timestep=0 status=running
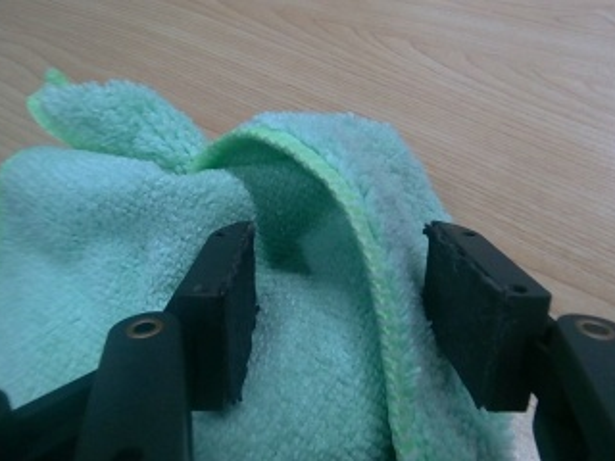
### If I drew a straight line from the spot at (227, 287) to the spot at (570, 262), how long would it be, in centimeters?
11 cm

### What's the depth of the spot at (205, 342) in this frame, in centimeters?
7 cm

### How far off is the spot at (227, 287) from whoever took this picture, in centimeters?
7 cm

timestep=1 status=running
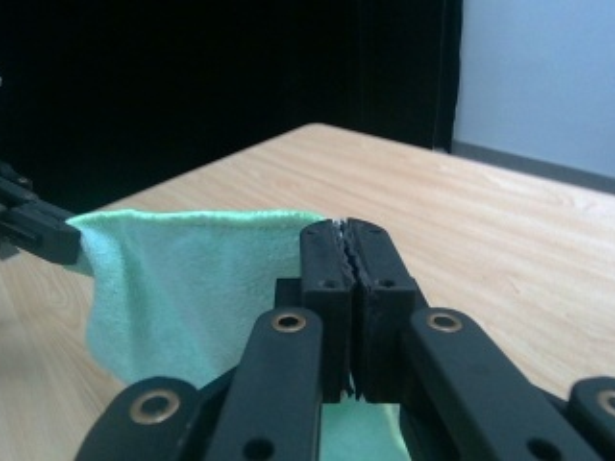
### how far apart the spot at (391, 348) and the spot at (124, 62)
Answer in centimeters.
119 cm

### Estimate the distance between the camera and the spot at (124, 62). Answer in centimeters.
106 cm

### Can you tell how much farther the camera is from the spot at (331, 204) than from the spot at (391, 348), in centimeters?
43 cm

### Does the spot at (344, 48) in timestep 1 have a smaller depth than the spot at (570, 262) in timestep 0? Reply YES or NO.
NO

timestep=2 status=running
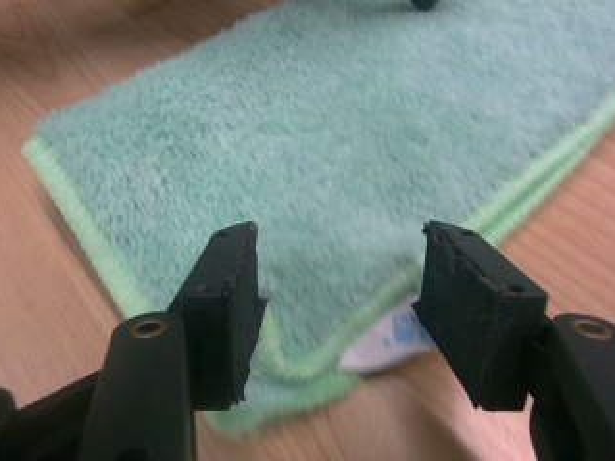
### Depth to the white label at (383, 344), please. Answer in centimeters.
11 cm

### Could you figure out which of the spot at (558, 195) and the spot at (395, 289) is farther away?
The spot at (558, 195)

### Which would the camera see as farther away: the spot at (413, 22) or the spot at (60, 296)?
The spot at (413, 22)

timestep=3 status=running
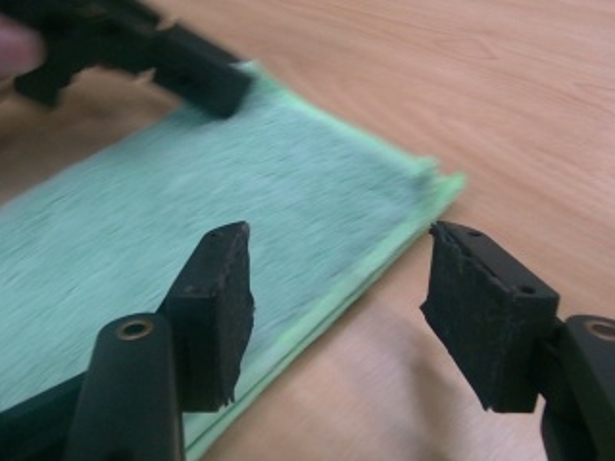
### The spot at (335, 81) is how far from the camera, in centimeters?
20 cm

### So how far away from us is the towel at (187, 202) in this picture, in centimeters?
17 cm

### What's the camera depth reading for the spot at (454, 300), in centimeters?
9 cm

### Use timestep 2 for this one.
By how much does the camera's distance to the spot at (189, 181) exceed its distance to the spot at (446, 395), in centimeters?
2 cm

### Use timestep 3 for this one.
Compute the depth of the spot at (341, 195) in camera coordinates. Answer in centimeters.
16 cm

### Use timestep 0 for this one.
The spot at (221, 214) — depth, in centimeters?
10 cm

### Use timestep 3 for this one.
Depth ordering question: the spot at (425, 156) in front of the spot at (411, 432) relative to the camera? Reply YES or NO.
NO

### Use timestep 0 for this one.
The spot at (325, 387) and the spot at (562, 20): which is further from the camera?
The spot at (562, 20)

